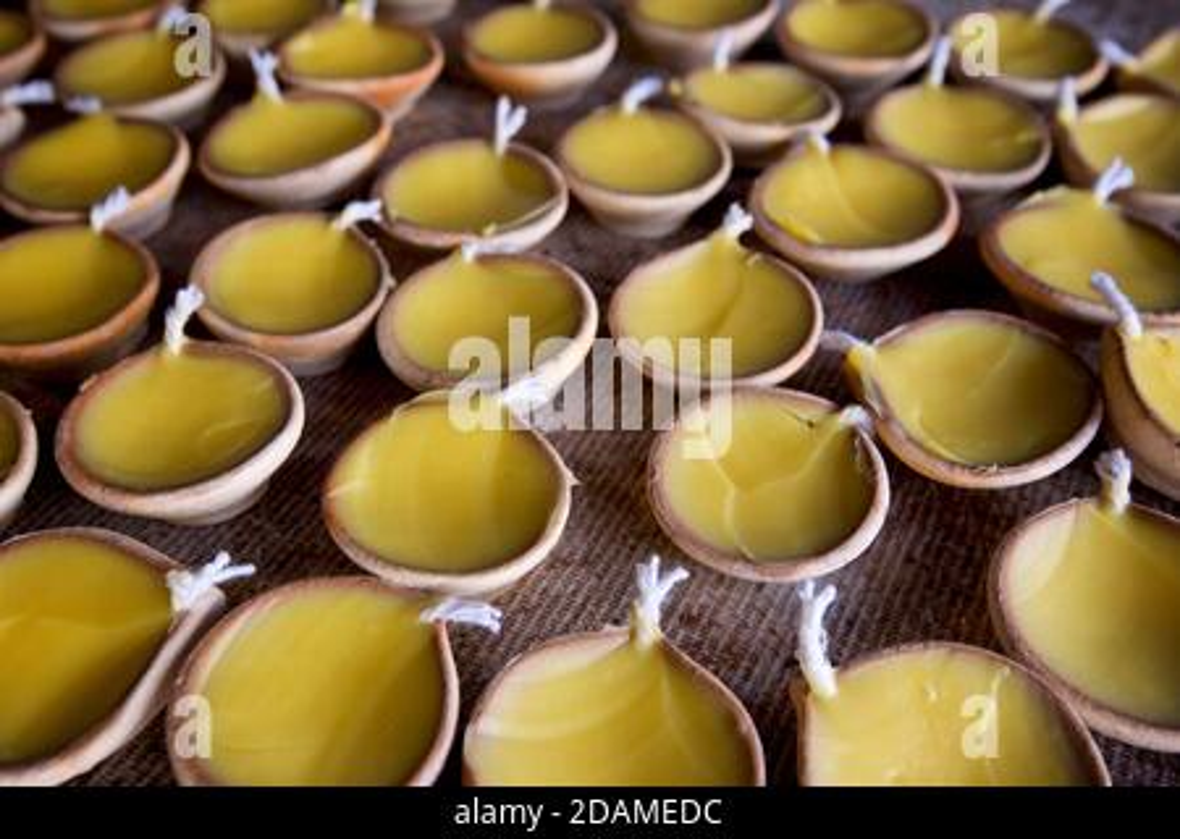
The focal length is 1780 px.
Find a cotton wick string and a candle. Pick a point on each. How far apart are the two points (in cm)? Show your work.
Cotton wick string: pixel (816, 641), depth ≈ 38.9 cm
Candle: pixel (612, 714), depth ≈ 38.9 cm
Gap across the image ≈ 4.7 cm
Depth gap = 38.9 − 38.9 = 0.0 cm
Total distance = √(gap across the image² + depth gap²) = √(4.7² + 0.0²) = 4.7 cm
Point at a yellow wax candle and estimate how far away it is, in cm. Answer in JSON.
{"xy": [937, 724], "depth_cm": 38.4}
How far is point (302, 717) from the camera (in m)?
0.388
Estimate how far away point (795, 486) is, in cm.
43.0
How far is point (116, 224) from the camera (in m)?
0.509
